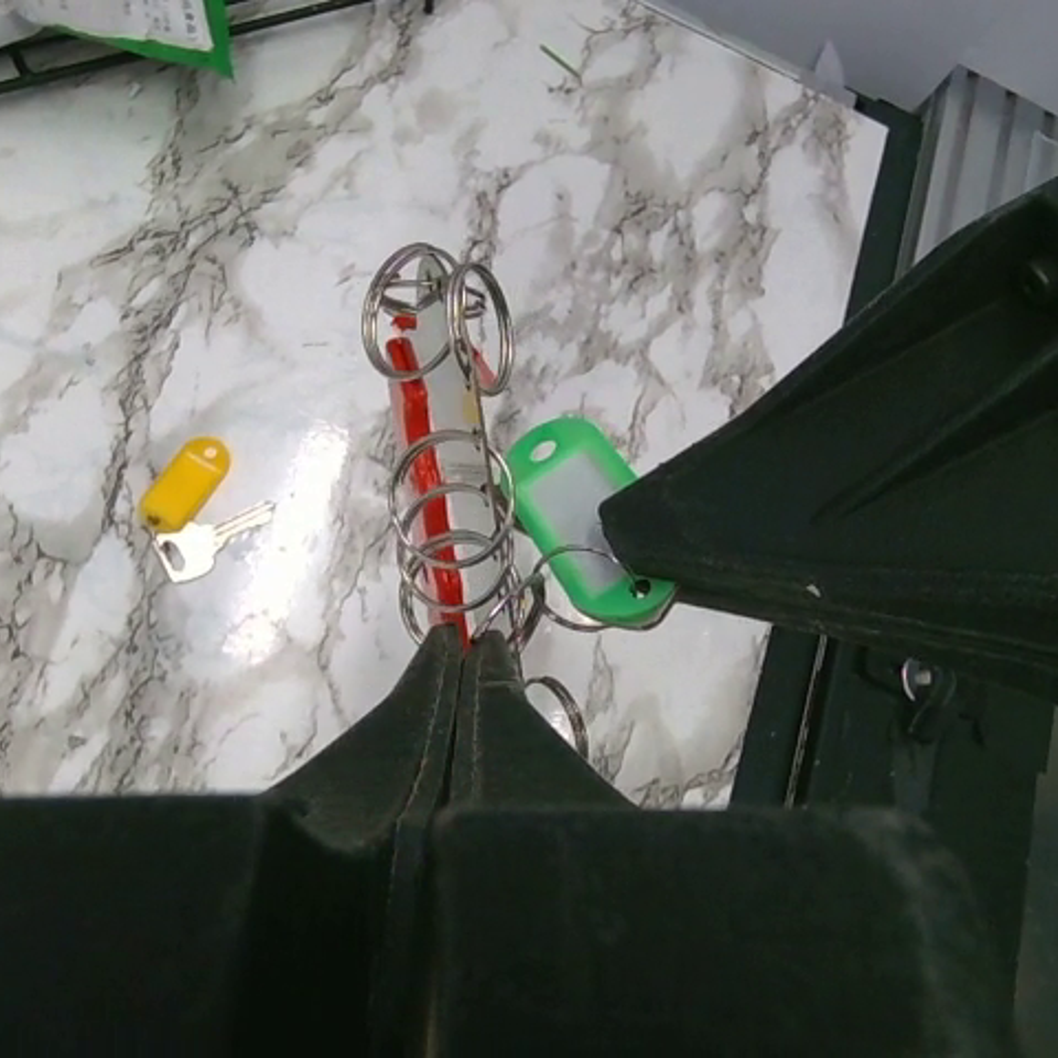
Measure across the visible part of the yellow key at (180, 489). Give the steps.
Real span ~ 4.8 cm
Edges: (151, 528), (219, 441)
Span in the image = sqrt((219 - 151)**2 + (528 - 441)**2) = 110 px
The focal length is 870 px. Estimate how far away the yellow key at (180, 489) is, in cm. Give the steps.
Depth = focal length * real span / span in the image = 870 * 4.8 / 110 = 38.0 cm
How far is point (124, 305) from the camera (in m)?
0.392
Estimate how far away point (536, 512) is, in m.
0.160
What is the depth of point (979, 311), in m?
0.129
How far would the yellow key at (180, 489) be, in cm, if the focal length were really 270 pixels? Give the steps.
Depth = focal length * real span / span in the image = 270 * 4.8 / 110 = 11.8 cm
